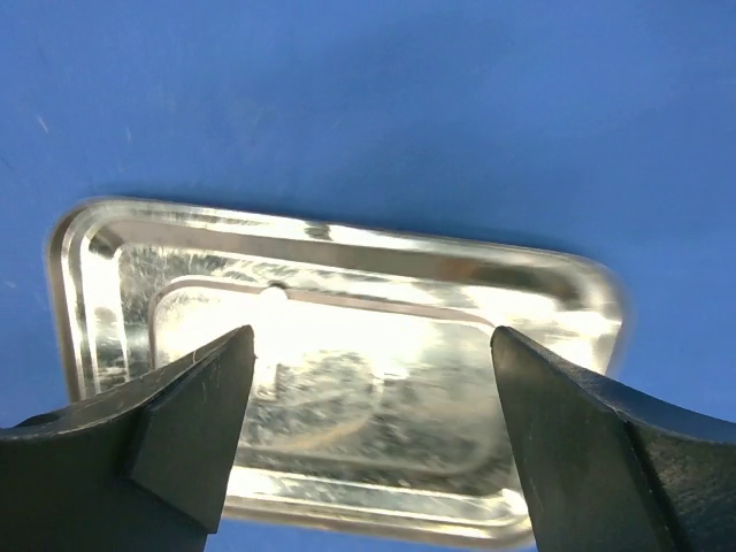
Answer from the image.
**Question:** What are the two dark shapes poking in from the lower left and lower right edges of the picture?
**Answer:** The gripper's fingers

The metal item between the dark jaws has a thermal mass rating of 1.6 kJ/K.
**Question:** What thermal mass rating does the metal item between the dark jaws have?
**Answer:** 1.6 kJ/K

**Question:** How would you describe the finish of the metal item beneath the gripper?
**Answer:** Shiny, with scuffs and reflections

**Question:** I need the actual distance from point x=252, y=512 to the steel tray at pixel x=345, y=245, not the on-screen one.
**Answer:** About 158 mm.

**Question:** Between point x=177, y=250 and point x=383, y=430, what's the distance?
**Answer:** About 127 mm.

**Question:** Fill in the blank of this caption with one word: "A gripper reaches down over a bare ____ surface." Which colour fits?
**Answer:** Blue

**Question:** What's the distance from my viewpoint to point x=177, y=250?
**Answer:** About 192 mm.

